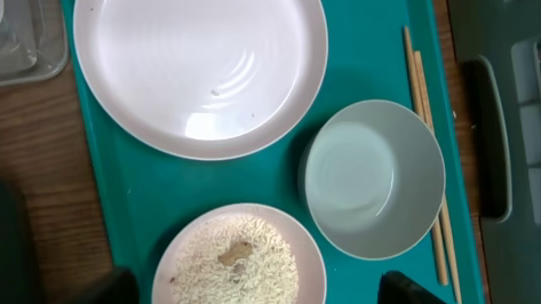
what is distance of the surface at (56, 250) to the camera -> 10.2 inches
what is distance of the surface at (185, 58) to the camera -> 11.1 inches
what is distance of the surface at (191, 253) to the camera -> 10.9 inches
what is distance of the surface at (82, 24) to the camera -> 9.8 inches
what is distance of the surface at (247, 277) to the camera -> 10.8 inches
